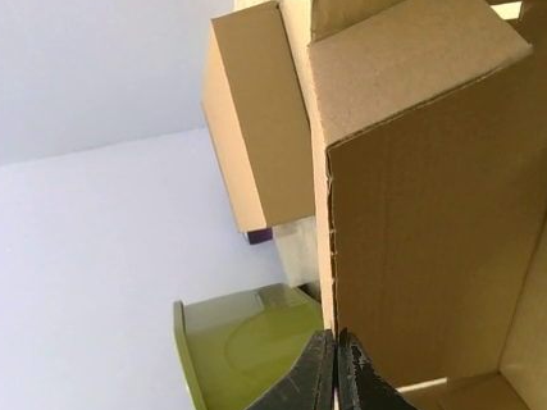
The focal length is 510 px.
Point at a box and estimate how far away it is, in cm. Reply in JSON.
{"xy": [253, 100], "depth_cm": 43.2}
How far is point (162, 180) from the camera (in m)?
0.83
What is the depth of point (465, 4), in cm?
11.8
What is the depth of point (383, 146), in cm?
15.5
